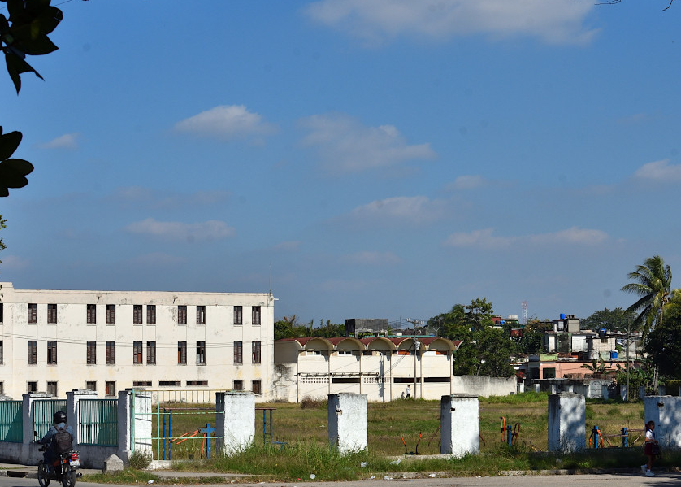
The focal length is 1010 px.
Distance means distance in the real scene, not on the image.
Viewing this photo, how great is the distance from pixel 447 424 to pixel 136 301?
55495mm

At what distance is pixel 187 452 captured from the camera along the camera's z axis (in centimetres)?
2858

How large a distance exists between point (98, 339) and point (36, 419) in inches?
1945

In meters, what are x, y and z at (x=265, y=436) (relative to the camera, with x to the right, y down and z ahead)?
(-2.08, 5.34, 27.96)

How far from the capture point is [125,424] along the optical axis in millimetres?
26225

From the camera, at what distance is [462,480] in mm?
24069

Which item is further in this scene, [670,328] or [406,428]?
[670,328]

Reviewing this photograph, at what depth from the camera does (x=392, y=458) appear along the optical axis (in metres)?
26.0

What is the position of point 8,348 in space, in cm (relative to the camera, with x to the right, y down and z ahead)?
(-2456, 776, 7487)

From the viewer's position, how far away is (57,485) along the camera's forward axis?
74.4 ft

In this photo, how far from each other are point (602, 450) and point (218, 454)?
34.8 ft

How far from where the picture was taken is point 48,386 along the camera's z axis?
76.7 metres

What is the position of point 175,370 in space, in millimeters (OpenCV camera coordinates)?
(-13042, 10052, 80011)

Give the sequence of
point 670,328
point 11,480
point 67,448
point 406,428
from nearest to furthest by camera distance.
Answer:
point 67,448 < point 11,480 < point 406,428 < point 670,328

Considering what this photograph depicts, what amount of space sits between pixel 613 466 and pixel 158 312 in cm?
5789

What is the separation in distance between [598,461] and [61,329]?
190ft

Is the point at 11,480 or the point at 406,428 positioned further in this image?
the point at 406,428

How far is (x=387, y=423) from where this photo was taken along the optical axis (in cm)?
4963

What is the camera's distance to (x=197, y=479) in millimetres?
23864

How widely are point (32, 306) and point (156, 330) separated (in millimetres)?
9612

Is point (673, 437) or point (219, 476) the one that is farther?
point (673, 437)

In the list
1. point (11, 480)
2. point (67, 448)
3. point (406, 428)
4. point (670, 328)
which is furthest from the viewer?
point (670, 328)

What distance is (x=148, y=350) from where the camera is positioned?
7942 centimetres
